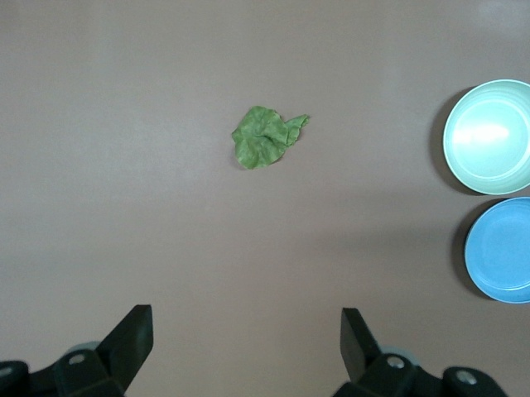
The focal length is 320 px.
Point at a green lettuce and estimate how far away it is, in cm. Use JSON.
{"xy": [265, 137], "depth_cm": 56.8}
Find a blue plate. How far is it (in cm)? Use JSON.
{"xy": [501, 248], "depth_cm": 58.5}
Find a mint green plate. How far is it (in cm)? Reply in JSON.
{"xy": [489, 136], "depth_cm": 56.7}
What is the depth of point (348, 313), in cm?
14.0
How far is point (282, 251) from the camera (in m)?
0.597
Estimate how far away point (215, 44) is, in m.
0.564
